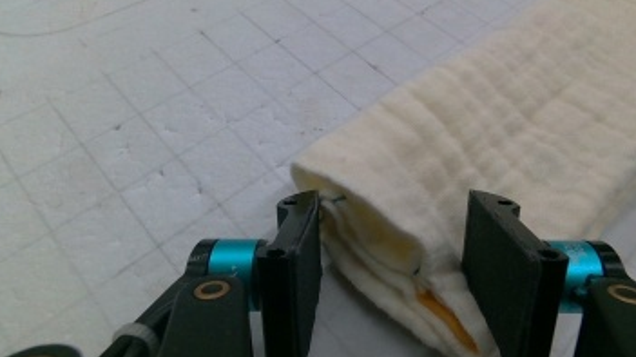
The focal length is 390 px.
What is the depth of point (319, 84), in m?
0.146
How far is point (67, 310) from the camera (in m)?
0.100
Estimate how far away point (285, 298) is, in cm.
6.9
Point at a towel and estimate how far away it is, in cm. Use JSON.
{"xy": [553, 118], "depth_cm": 12.4}
